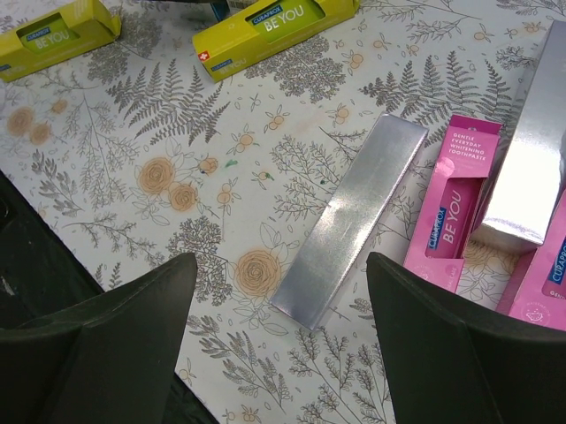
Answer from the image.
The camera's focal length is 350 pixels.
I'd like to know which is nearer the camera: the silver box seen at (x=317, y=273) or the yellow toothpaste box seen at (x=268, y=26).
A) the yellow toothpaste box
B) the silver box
B)
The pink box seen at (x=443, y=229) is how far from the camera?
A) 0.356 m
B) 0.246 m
B)
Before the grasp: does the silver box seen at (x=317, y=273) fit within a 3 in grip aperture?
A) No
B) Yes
B)
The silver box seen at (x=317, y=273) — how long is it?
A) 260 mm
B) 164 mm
B)
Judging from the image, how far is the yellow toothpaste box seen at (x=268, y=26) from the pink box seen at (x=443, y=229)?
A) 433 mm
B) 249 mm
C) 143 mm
B)
